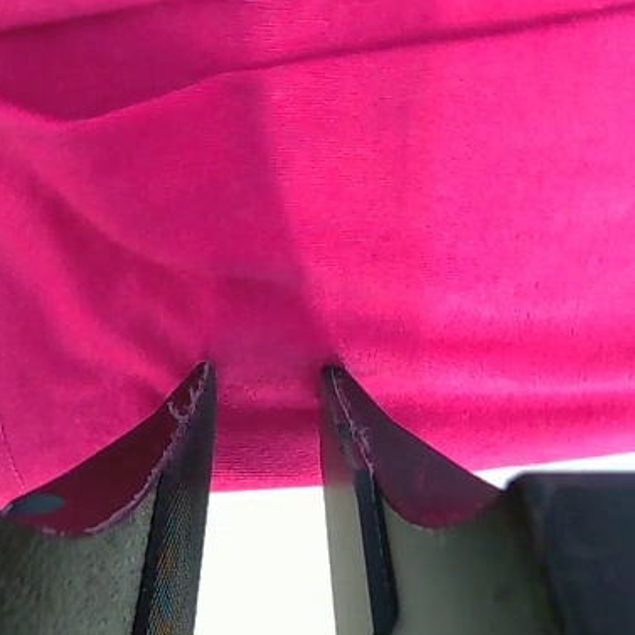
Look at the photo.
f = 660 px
### How far ahead along the tool axis is the red cloth at (477, 147) from the TCP?
Approx. 0.7 inches

### I need to line up with the red cloth at (477, 147). How far sideways?
Right: 1.5 inches

